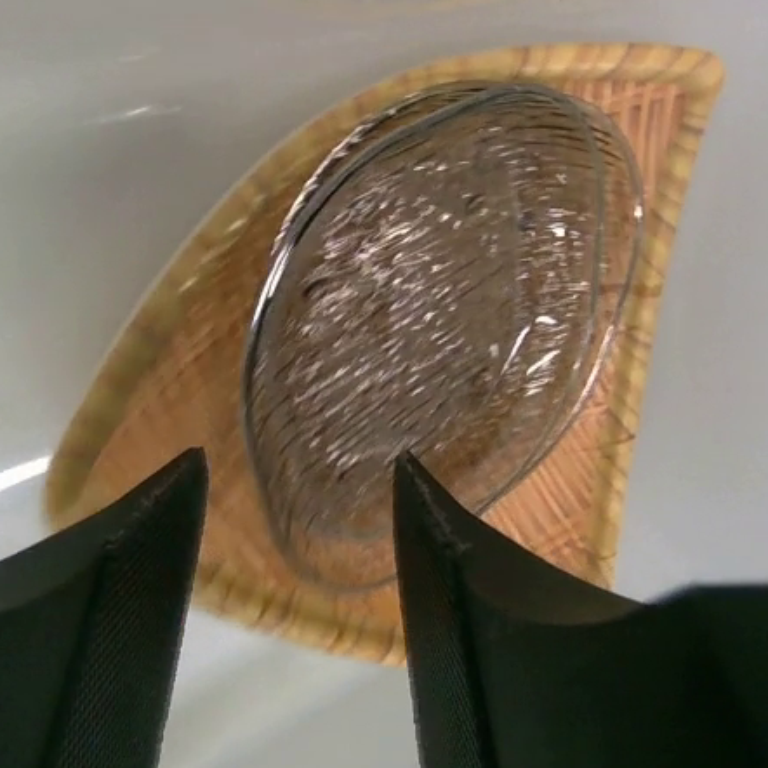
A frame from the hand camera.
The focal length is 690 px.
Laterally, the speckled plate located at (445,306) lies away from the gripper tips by 4 cm right.
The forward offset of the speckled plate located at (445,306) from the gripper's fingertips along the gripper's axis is 7 cm.
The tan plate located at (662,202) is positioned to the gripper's right.
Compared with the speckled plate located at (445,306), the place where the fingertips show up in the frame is lower.
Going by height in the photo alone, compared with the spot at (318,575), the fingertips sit higher.
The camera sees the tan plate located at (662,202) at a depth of 23 cm.
